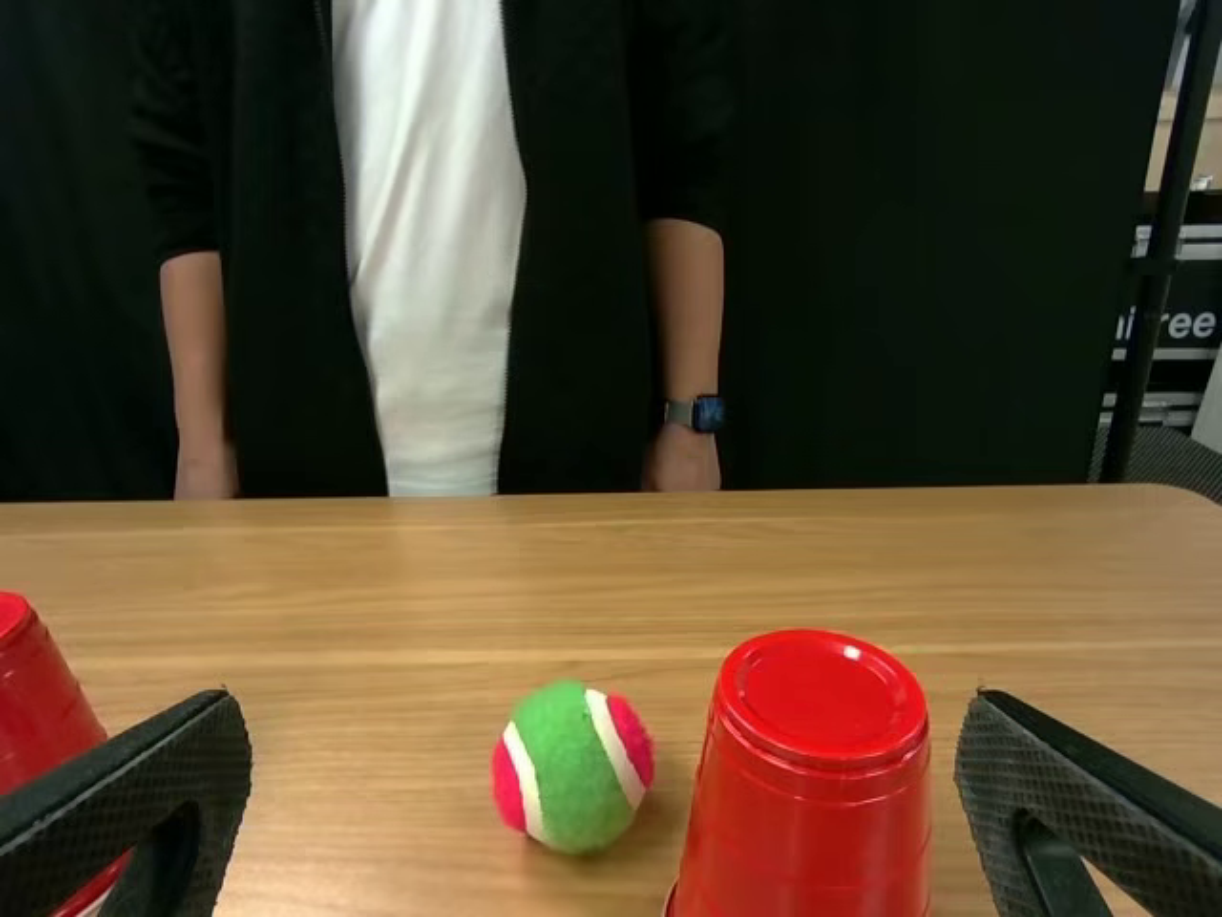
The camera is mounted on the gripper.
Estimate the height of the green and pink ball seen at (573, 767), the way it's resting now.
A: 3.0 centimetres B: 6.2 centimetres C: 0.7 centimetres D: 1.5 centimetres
B
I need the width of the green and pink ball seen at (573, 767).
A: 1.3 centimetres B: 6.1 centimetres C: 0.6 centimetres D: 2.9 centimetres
B
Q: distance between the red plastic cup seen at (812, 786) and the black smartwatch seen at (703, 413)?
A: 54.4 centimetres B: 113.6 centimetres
A
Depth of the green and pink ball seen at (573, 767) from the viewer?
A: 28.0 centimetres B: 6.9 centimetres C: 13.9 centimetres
A
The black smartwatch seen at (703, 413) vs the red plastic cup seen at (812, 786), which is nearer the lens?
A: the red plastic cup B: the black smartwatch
A
